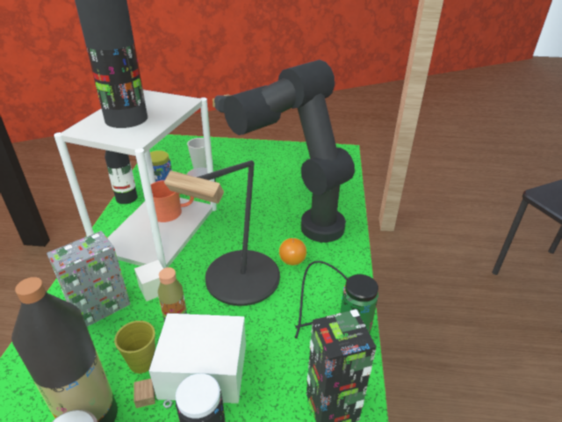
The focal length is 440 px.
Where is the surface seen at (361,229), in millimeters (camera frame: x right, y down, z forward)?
(209, 49, 1138)

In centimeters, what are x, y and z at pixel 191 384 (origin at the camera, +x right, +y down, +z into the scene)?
(-12.7, 24.7, 62.2)

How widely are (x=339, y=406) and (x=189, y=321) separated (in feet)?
0.972

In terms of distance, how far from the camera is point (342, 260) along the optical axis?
104.3 cm

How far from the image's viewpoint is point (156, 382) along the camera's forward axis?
72.5 centimetres

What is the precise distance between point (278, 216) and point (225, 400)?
537mm

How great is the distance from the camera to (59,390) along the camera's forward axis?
1.995 ft

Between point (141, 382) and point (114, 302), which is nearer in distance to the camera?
point (141, 382)

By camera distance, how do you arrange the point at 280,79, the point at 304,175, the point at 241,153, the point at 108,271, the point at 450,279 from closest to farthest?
the point at 108,271, the point at 280,79, the point at 304,175, the point at 241,153, the point at 450,279

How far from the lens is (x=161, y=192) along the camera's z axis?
116.8 centimetres

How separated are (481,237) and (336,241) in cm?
151.6

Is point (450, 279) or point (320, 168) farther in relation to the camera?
point (450, 279)

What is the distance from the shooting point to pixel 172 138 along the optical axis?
1.532 metres

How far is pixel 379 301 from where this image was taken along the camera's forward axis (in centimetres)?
194.3

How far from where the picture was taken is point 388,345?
1.757 metres

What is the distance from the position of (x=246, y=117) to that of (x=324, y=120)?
0.593ft

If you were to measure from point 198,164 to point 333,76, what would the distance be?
547 mm

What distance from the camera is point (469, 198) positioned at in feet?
8.523

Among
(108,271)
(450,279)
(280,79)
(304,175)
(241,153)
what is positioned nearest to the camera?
(108,271)

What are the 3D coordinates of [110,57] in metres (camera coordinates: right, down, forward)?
(-0.314, -0.282, 0.804)

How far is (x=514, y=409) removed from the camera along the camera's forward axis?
1547mm

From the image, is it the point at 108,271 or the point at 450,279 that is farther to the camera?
the point at 450,279

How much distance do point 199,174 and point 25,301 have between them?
0.773 meters
